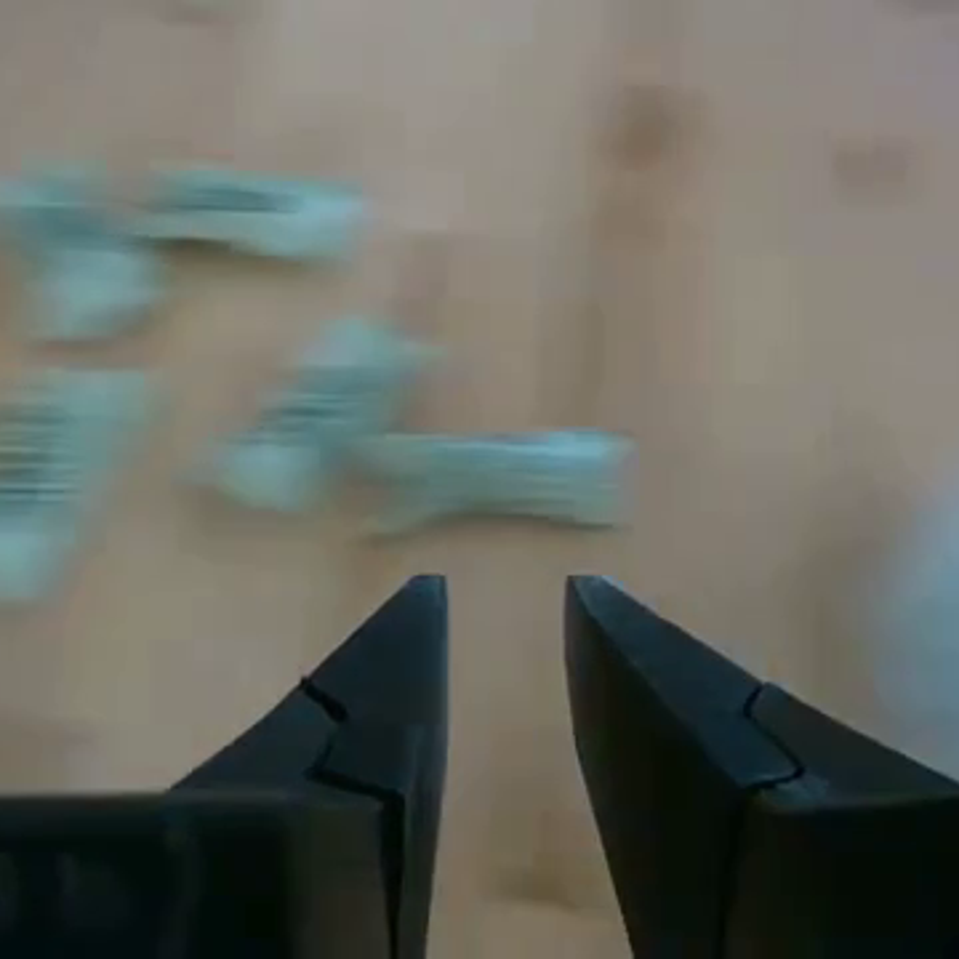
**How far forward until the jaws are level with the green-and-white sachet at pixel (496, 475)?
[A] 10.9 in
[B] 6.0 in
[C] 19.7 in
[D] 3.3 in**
[D] 3.3 in

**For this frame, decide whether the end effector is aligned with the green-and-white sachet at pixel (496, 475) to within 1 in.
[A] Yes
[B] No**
[A] Yes

